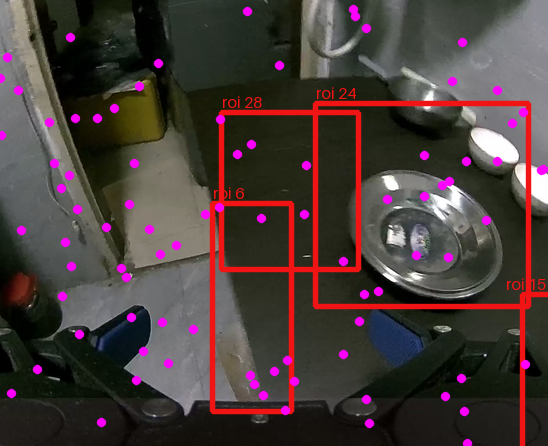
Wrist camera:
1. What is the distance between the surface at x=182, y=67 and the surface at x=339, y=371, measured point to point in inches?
45.1
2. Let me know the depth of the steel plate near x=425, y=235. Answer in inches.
13.0
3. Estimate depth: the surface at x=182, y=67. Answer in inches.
43.1
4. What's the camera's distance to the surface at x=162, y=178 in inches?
61.6
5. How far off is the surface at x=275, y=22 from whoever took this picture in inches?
41.0
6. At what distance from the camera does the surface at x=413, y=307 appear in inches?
11.0
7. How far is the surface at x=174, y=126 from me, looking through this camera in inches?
70.4
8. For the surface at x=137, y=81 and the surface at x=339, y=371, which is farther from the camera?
surface at x=137, y=81
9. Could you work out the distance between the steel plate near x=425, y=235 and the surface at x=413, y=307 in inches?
3.4
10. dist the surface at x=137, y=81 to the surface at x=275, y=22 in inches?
31.7
